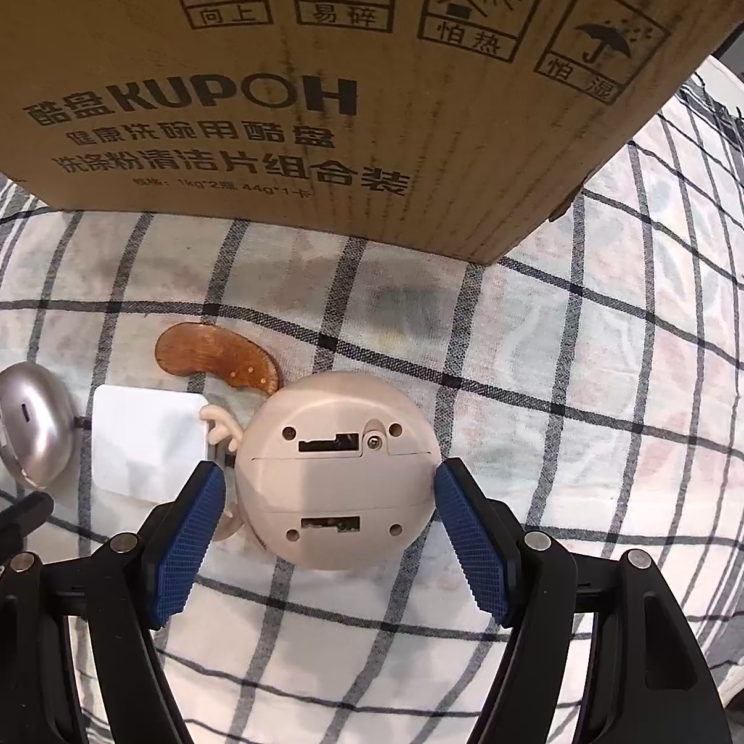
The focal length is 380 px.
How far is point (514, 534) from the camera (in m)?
0.076
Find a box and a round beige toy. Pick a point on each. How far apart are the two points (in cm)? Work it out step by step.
Box: pixel (433, 97), depth ≈ 6.0 cm
Round beige toy: pixel (338, 458), depth ≈ 11.4 cm
Difference in the image plane ≈ 8.4 cm
Depth difference = 11.4 - 6.0 = 5.4 cm
Straight-line distance = sqrt(difference in the image plane^2 + depth difference^2) = sqrt(8.4^2 + 5.4^2) = 10.0 cm
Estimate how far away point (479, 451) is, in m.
0.145
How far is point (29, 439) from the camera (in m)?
0.129
